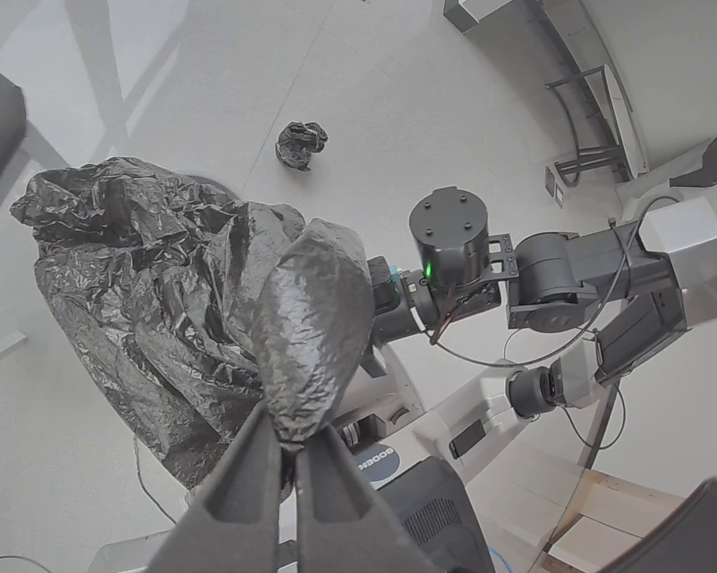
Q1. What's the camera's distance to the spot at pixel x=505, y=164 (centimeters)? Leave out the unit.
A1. 130

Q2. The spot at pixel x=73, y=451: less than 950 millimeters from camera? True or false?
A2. True

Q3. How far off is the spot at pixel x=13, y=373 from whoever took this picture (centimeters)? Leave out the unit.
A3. 37

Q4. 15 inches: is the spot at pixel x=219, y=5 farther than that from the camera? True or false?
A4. True

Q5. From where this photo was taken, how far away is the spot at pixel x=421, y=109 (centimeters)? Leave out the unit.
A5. 96

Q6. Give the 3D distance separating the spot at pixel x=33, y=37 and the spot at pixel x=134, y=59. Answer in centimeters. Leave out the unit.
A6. 27

